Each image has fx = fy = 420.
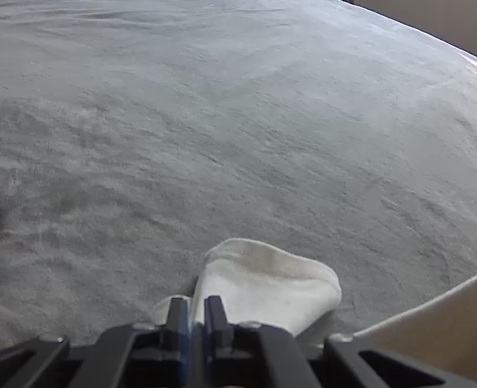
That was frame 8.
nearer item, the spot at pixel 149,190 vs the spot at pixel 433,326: the spot at pixel 433,326
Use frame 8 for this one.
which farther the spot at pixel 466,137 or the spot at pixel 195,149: the spot at pixel 466,137
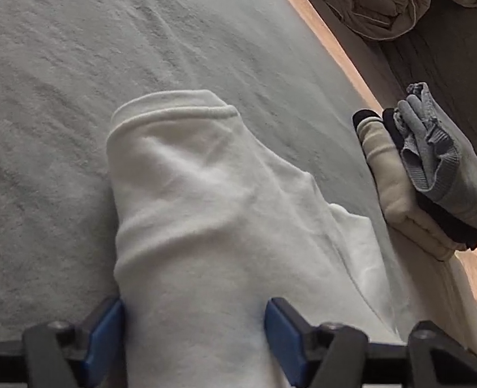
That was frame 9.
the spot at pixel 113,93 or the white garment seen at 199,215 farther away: the spot at pixel 113,93
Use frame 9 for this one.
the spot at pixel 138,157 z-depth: 0.166 m
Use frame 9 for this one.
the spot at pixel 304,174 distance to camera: 0.245 m
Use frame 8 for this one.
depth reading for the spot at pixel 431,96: 0.624 m
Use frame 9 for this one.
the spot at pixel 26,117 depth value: 0.176 m
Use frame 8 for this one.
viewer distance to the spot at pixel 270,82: 0.484 m
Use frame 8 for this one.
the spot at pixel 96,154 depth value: 0.296 m
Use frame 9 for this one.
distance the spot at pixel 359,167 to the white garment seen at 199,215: 0.354 m
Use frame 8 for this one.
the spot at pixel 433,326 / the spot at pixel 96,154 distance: 0.246 m
